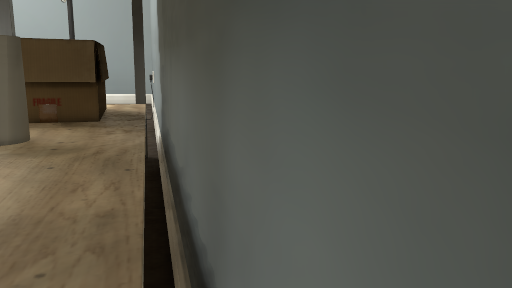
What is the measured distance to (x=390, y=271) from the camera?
0.092 metres

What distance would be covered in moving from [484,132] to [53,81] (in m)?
1.251

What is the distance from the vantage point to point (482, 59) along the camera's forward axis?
0.065 m

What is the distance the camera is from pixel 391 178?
90 mm

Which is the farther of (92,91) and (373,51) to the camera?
(92,91)

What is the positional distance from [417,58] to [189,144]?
0.477m

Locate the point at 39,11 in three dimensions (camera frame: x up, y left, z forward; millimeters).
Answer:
(1274, 2082, 3838)

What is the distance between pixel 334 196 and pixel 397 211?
31 millimetres

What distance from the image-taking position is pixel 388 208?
0.092 m

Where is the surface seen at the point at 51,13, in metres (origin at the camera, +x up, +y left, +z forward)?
(1.265, 1.982, 3.867)

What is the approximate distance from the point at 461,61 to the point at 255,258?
166 mm

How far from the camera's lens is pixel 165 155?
137.5 centimetres

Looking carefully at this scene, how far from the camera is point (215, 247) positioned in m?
0.348

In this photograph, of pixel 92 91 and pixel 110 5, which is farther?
pixel 110 5

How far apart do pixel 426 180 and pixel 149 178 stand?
4.872 ft

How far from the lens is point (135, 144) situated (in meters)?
0.889

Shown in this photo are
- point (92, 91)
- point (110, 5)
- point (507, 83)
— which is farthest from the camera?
point (110, 5)

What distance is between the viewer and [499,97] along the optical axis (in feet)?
0.203

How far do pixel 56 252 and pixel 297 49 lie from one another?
342 millimetres

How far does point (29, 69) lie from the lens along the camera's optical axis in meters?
1.120

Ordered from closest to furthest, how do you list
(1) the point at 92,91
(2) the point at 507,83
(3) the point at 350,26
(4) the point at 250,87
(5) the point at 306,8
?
(2) the point at 507,83 < (3) the point at 350,26 < (5) the point at 306,8 < (4) the point at 250,87 < (1) the point at 92,91

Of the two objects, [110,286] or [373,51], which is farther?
[110,286]

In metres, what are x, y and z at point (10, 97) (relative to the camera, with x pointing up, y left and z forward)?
(0.099, 0.522, 0.848)
